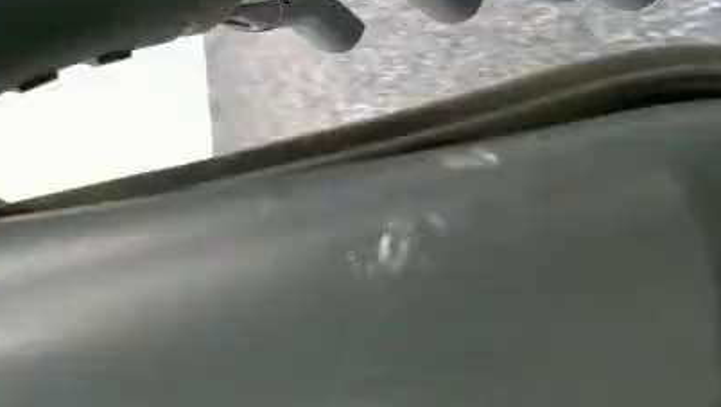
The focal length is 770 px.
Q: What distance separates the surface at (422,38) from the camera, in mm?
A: 893mm.
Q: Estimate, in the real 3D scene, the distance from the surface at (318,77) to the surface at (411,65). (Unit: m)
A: 0.226m.
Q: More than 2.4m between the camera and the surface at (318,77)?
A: No.
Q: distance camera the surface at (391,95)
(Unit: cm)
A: 95.2cm.
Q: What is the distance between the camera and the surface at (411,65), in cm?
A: 91.4cm.
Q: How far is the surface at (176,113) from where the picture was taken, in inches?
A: 53.7in.
